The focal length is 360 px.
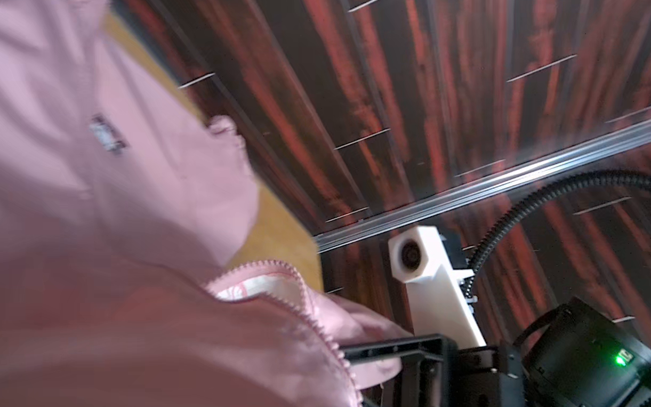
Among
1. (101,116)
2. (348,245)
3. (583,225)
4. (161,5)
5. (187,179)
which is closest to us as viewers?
(101,116)

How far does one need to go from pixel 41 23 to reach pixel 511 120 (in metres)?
0.724

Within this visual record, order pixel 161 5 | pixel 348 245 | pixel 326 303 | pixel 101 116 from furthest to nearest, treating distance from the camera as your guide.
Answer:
1. pixel 348 245
2. pixel 161 5
3. pixel 101 116
4. pixel 326 303

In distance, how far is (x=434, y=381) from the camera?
0.186 m

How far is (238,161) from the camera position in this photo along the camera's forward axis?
19.52 inches

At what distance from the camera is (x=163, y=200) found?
1.267 feet

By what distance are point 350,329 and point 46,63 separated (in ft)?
0.877

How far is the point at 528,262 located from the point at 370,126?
44.0 cm

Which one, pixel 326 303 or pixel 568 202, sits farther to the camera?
pixel 568 202

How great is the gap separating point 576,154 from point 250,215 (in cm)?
76.1

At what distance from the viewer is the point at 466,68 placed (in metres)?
0.609

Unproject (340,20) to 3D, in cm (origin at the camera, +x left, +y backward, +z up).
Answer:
(-2.4, -52.9, 23.9)

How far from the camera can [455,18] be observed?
1.778 ft

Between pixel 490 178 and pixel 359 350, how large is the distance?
2.580ft

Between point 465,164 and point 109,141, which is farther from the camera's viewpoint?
point 465,164

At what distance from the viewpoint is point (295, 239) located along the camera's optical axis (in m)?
0.794

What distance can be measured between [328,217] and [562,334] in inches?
27.92

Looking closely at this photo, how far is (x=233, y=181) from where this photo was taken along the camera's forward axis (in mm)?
473

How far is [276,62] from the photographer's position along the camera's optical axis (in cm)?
57.2

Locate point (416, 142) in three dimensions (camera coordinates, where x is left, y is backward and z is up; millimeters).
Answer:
(-189, -736, 114)

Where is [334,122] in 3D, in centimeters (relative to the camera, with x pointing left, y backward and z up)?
(-2.1, -67.3, 13.5)

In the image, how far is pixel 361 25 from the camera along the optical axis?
1.761 feet

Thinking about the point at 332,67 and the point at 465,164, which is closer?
the point at 332,67
